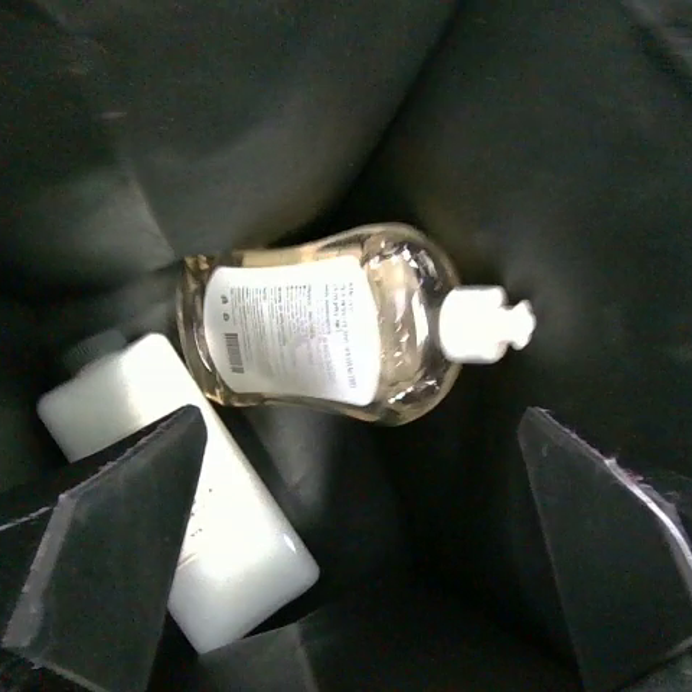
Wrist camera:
[request] In which direction and by how much should the end effector translate sideways to align with the white bottle located at 247,562 (meters)?
[reply] left by 0.062m
[request] find the forward offset of the white bottle located at 247,562 from the fingertips along the gripper's pointing direction
Use meters.
[reply] 0.020m
